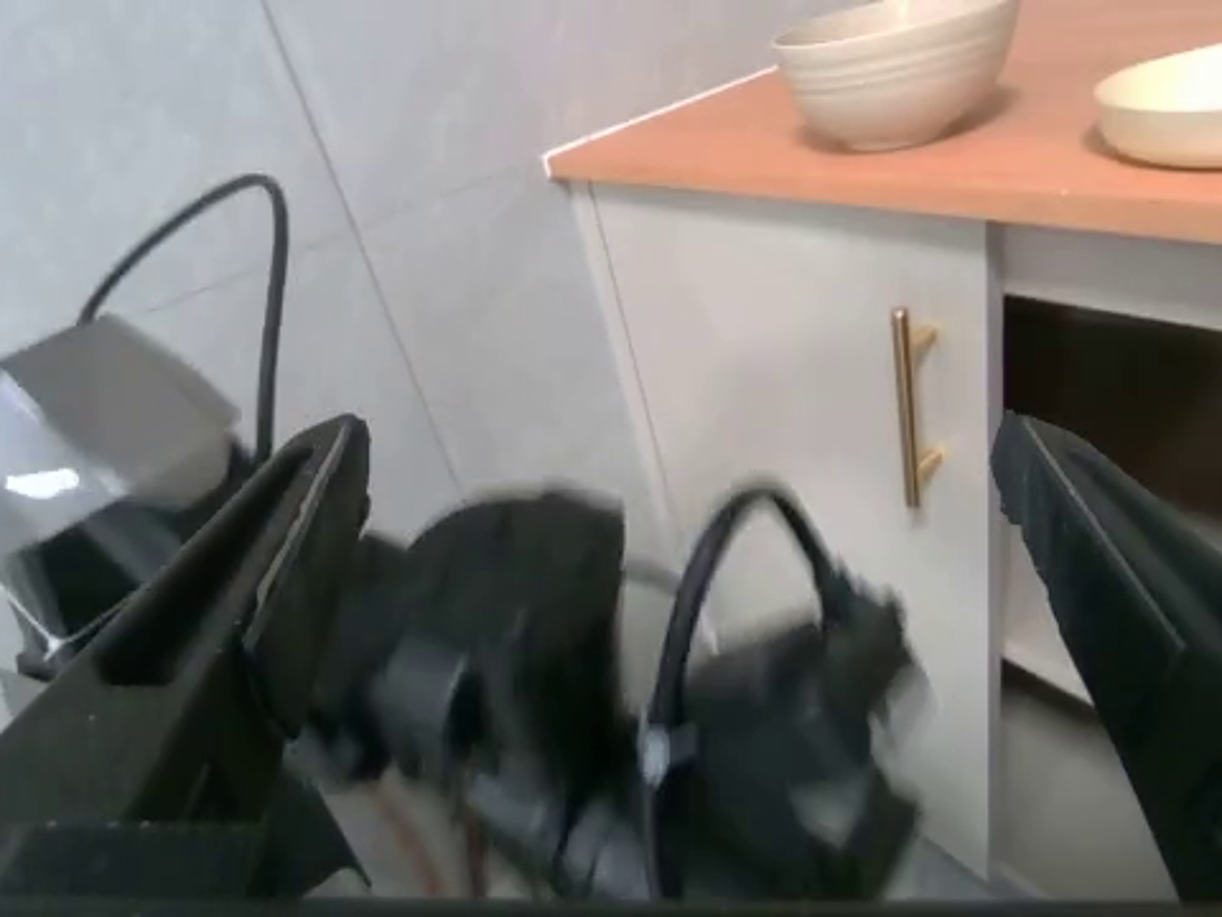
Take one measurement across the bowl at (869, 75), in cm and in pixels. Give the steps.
Real size ≈ 12.2 cm
Opposite edges: (782, 75), (996, 75)
Size in the image = 996 − 782 = 214 px
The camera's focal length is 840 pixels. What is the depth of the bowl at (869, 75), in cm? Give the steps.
Distance from the camera = focal length × real size / size in the image = 840 × 12.2 / 214 = 47.9 cm
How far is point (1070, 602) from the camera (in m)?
0.103
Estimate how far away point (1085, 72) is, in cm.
59.9
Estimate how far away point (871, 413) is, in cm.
59.1
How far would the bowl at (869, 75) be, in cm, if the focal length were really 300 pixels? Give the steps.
Distance from the camera = focal length × real size / size in the image = 300 × 12.2 / 214 = 17.1 cm
